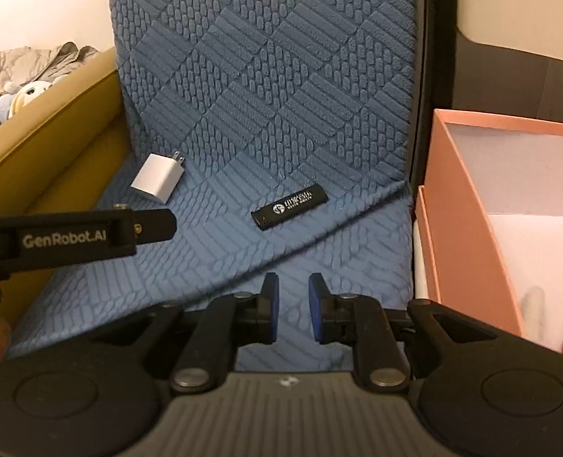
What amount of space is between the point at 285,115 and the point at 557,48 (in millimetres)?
277

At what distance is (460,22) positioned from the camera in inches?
8.31

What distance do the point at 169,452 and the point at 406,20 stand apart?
30.4 cm

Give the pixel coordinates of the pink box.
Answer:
[470, 211]

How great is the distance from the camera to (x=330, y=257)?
0.280 m

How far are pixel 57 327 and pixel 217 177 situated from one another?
0.225m

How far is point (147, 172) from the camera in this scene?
13.39 inches

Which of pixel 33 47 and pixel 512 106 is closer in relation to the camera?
pixel 512 106

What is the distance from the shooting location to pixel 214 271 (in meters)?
0.284

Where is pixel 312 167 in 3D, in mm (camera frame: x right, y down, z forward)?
(31, -61, 329)

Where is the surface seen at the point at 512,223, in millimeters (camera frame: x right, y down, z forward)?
(224, -2, 270)

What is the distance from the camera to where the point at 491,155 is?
0.799 feet

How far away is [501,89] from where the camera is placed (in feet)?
0.785

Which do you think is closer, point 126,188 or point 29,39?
point 126,188

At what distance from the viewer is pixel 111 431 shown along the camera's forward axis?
4.3cm

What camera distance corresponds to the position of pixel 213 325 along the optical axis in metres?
0.080

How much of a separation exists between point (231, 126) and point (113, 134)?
0.161 m

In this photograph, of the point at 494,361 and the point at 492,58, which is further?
the point at 492,58
